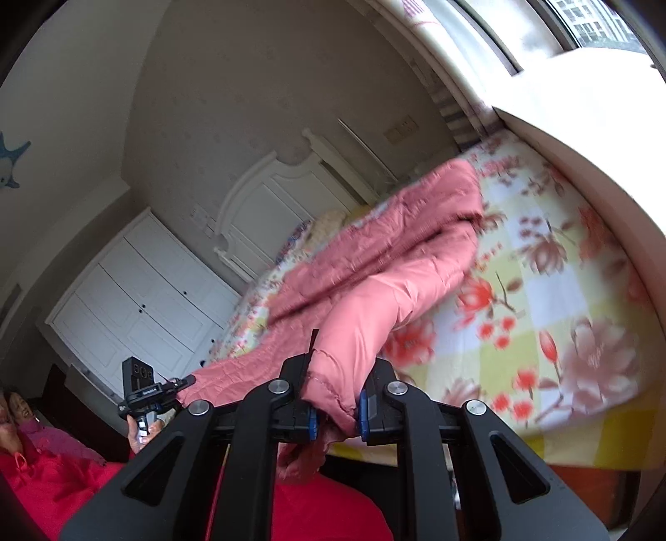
> Is the white headboard farther from the camera than pixel (184, 291)?
Nope.
> What's the distance to pixel (472, 420) from the camera position? Use centimetres. Use a full sentence.
The z-distance from the camera to pixel (472, 420) is 6 centimetres.
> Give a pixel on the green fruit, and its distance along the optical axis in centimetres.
I can't find the green fruit in this picture.
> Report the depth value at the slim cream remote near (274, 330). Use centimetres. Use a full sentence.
I can't answer that: there isn't a slim cream remote in the photo.
> what is distance of pixel (140, 278) to the camera
Use centimetres. Use a full sentence.
Pixel (140, 278) lies at roughly 201 centimetres from the camera.
